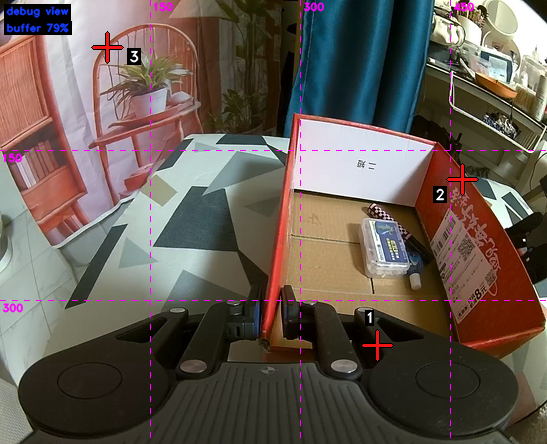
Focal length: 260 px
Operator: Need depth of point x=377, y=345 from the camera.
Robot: Somewhere near 6.7cm.
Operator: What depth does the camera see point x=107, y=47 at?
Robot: Estimated at 47.5cm.
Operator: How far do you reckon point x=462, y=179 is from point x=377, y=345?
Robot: Looks like 26.6cm.
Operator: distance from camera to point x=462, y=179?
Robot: Depth: 22.7cm.
